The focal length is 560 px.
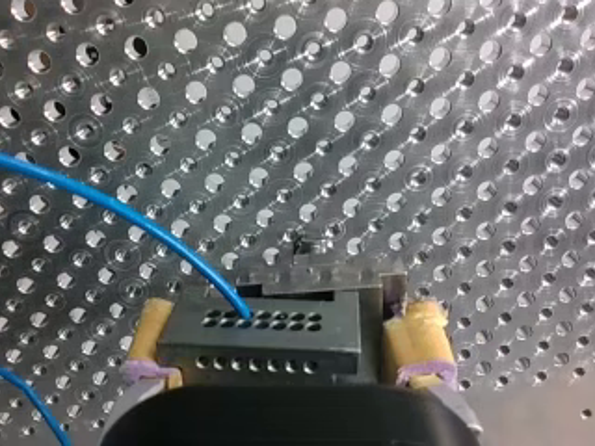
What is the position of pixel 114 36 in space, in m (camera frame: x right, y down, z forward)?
(-0.074, -0.075, 0.227)

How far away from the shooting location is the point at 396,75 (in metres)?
0.235

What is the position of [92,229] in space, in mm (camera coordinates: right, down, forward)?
(-95, 3, 257)

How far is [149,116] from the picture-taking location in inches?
9.44

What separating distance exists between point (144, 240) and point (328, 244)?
0.087 m

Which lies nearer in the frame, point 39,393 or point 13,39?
point 13,39

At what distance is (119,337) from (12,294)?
5.5cm

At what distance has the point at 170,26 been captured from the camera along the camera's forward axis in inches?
8.92

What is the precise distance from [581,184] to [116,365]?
0.241m

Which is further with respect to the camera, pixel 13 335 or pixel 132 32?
pixel 13 335

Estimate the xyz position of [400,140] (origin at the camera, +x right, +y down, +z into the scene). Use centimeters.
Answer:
(4.5, -3.6, 24.7)

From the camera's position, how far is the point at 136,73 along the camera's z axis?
23.3 centimetres

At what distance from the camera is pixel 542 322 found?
287mm

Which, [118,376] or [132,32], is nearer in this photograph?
[132,32]

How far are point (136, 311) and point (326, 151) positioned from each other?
0.123m

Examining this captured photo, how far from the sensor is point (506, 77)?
23.6 centimetres

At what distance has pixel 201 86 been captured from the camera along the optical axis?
0.235m

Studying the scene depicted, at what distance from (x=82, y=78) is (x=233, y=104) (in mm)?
63

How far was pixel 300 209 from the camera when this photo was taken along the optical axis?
25.7 centimetres

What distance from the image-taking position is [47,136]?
0.791 feet

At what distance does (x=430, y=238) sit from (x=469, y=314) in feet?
0.164
